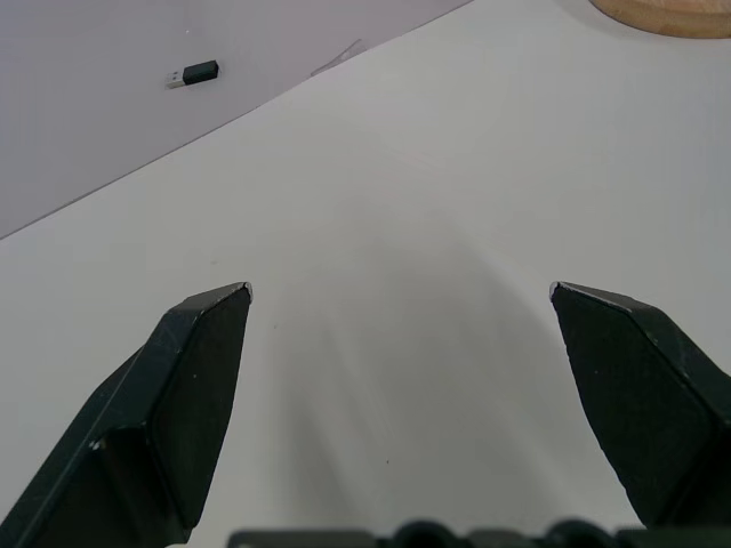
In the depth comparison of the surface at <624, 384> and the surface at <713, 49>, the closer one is the surface at <624, 384>.
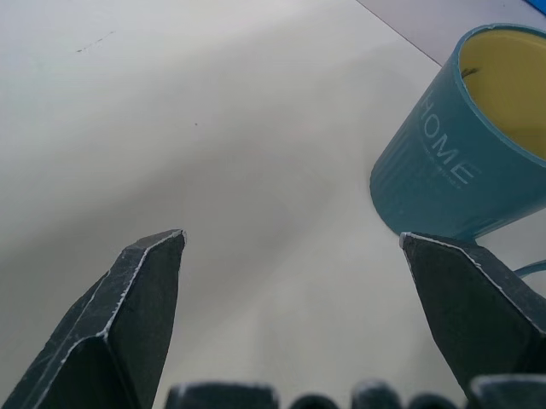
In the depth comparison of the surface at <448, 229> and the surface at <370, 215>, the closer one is the surface at <448, 229>.
